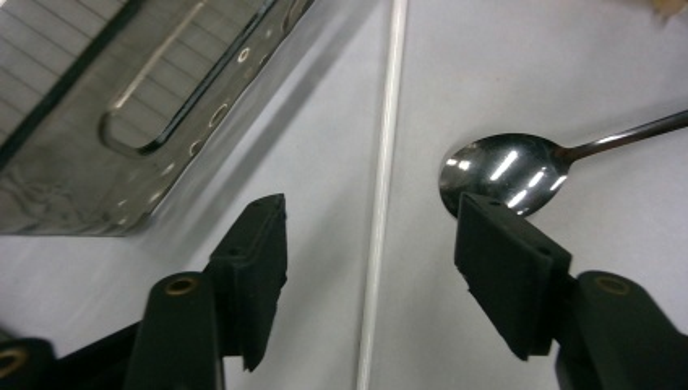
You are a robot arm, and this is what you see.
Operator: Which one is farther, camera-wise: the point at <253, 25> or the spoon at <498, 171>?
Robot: My answer is the spoon at <498, 171>.
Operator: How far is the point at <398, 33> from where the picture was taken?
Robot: It's about 0.162 metres away.
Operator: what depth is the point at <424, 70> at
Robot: Roughly 0.160 metres.
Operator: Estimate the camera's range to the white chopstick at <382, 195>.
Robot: 0.151 metres.
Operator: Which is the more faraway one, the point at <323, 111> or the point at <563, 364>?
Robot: It's the point at <323, 111>.
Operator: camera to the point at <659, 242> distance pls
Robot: That's 0.157 metres.
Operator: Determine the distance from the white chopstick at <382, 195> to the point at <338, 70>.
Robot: They're about 0.059 metres apart.
